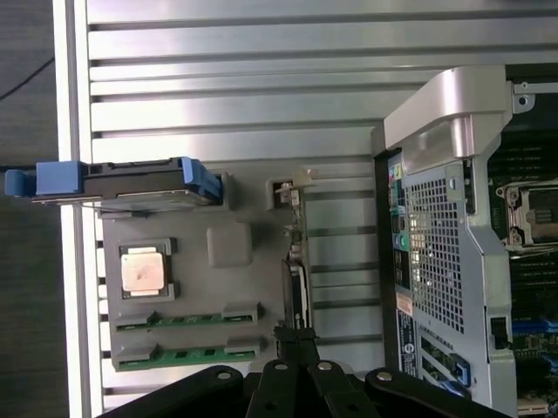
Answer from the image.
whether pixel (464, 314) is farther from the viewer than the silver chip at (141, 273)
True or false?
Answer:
False
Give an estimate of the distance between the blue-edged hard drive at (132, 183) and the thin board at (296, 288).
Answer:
15.7 cm
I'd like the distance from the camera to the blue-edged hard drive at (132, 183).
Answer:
22.0 cm
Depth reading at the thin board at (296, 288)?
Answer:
29.4 cm
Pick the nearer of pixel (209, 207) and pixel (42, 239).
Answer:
Pixel (209, 207)
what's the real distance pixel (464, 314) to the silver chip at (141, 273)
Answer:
29.2 cm
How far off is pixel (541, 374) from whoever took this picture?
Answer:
36.0 cm
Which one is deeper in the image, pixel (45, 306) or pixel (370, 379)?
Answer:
Pixel (45, 306)
